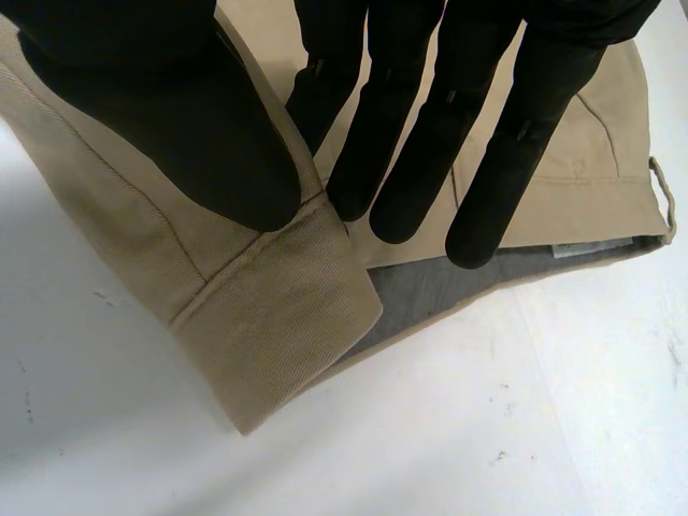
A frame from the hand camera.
Q1. Does the spot at (258, 438) or the spot at (72, 144) sit farther from the camera?
A1. spot at (258, 438)

Q2. Does the camera see the spot at (24, 152) from a shorter distance than the spot at (587, 286)? True or false?
A2. true

Q3. Estimate the distance between the camera and the spot at (586, 343). Use centimeters. Digits only.
A3. 27.0

Q4. Please tell me the depth of the spot at (388, 112) as seen from the camera. Use centimeters. Digits only.
A4. 12.9

Q5. Length of the straight line joining the spot at (434, 175) and the spot at (24, 152), in centimeters? Digits only.
A5. 12.8

